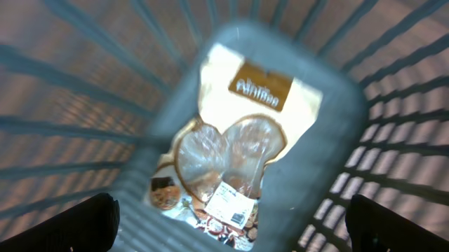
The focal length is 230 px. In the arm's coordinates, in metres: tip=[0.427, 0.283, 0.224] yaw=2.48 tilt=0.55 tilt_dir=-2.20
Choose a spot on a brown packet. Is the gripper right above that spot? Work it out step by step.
Brown packet: pixel (259, 106)
Where the gripper would land: (226, 169)
Gap right in the picture ~ 0.040 m
Gap up in the picture ~ 0.076 m
Picture right, in the arm's axes = (cos(yaw), sin(yaw)) = (cos(2.48), sin(2.48)) = (-0.789, 0.614)
Picture up, in the arm's axes = (-sin(yaw), cos(yaw)) = (-0.614, -0.789)
Move = gap right * picture right + gap up * picture up = 0.040 * (-0.789, 0.614) + 0.076 * (-0.614, -0.789) = (-0.078, -0.035) m
Goal = tip + move = (0.427, 0.283) + (-0.078, -0.035) = (0.349, 0.248) m
Length of the move = sqrt((-0.078)**2 + (-0.035)**2) = 0.085 m
Lined up (within 0.02 m)? 0.085 >= 0.02, so no
